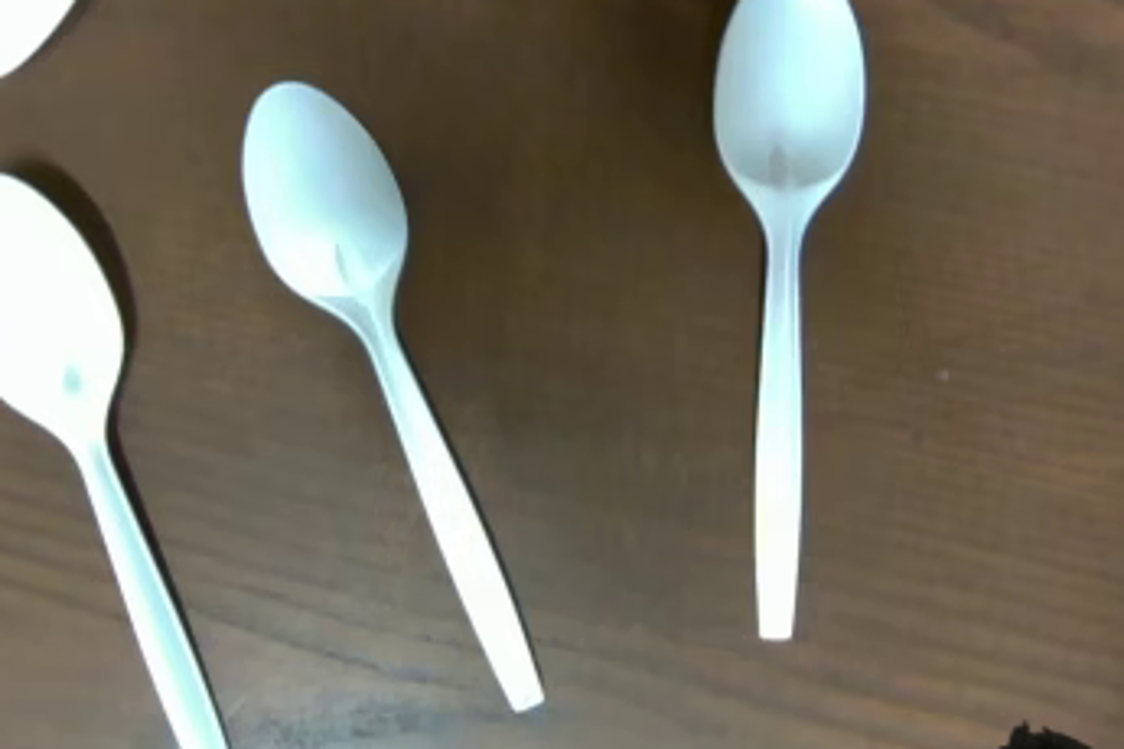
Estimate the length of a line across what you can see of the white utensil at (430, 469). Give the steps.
Physical span ~ 17.0 cm
Opposite edges: (276, 85), (526, 708)
Span in the image = sqrt((526 - 276)**2 + (708 - 85)**2) = 671 px
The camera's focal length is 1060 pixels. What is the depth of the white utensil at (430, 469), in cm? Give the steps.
Distance = focal length * physical span / span in the image = 1060 * 17.0 / 671 = 26.9 cm
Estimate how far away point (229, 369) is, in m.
0.267
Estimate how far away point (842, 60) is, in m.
0.260
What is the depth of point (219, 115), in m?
0.270
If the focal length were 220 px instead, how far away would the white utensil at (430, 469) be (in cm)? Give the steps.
Distance = focal length * physical span / span in the image = 220 * 17.0 / 671 = 5.6 cm
